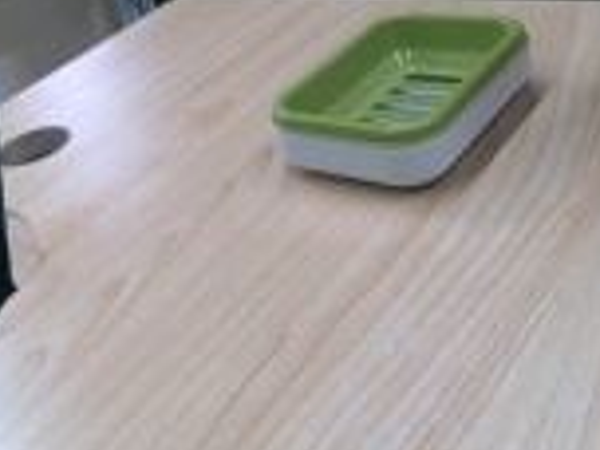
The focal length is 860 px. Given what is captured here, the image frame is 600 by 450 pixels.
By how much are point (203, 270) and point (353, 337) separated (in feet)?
0.286

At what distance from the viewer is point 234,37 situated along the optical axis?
0.609 meters

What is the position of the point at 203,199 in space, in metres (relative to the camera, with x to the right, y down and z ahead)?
(-0.050, -0.014, 0.439)

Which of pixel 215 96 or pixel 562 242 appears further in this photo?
pixel 215 96

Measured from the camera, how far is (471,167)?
0.413 metres

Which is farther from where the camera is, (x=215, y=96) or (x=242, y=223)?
(x=215, y=96)

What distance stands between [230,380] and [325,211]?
108 millimetres

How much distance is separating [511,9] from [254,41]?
175mm

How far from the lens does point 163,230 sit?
16.71 inches

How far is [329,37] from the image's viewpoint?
0.571 meters

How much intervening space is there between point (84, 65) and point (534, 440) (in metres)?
0.458

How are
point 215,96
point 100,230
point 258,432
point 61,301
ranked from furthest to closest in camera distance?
point 215,96, point 100,230, point 61,301, point 258,432

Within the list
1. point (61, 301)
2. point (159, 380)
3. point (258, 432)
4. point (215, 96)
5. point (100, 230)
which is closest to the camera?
point (258, 432)

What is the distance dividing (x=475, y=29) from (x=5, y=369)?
0.290 meters

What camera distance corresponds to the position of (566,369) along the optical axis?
0.996 ft

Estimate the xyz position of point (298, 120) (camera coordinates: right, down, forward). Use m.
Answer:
(-0.001, -0.051, 0.411)

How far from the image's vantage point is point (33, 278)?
414 mm

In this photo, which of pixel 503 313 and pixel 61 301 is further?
pixel 61 301

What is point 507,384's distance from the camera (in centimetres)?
30.3

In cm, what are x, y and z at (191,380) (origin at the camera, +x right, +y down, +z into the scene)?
(-4.2, 5.9, 33.6)

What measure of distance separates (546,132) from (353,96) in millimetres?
102

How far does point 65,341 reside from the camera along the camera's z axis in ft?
1.215

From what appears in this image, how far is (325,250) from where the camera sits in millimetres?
384
